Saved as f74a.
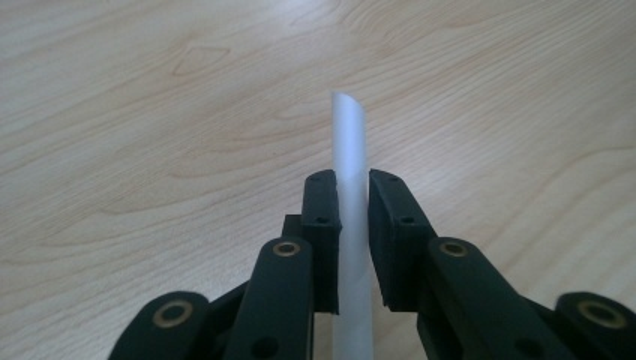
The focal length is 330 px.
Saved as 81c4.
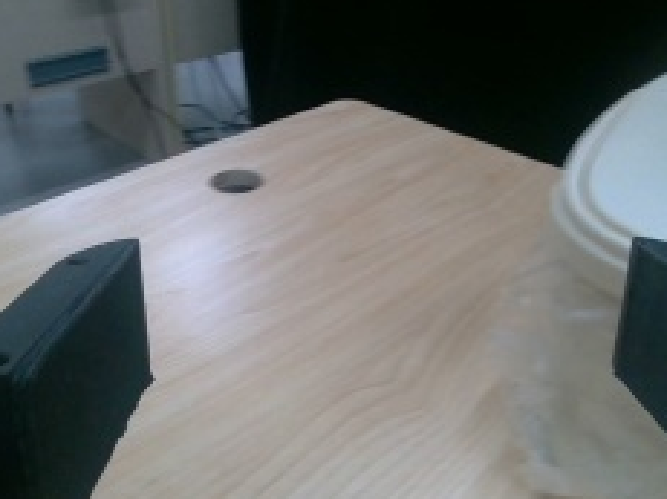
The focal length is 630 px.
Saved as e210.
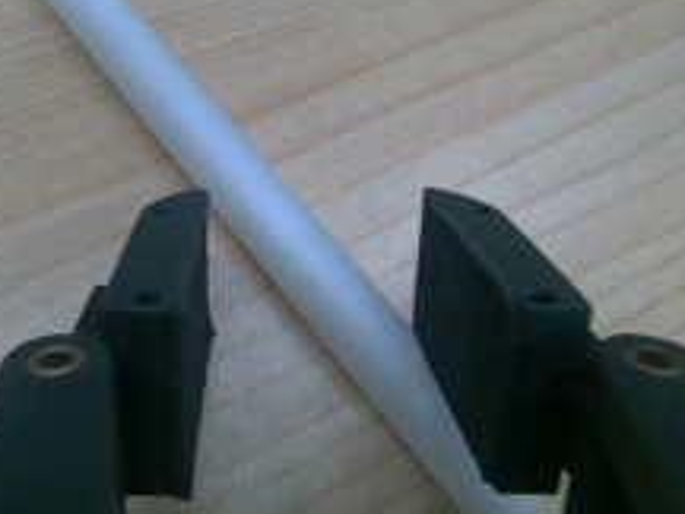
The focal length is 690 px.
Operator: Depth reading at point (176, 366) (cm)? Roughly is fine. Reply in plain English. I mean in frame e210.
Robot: From where the picture was taken, point (176, 366) is about 7 cm away.
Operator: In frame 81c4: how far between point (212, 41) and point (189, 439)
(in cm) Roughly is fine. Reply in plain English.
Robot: A string stretched from point (212, 41) to point (189, 439) would measure 161 cm.
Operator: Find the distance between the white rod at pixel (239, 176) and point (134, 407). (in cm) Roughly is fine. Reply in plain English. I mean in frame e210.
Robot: The real-world distance between the white rod at pixel (239, 176) and point (134, 407) is approximately 6 cm.
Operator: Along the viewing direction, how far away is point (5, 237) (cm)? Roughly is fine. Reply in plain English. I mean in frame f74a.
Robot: In camera coordinates, point (5, 237) has a depth of 13 cm.
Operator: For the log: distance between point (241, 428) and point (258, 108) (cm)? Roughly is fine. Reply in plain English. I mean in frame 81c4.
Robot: The distance separating point (241, 428) and point (258, 108) is roughly 145 cm.
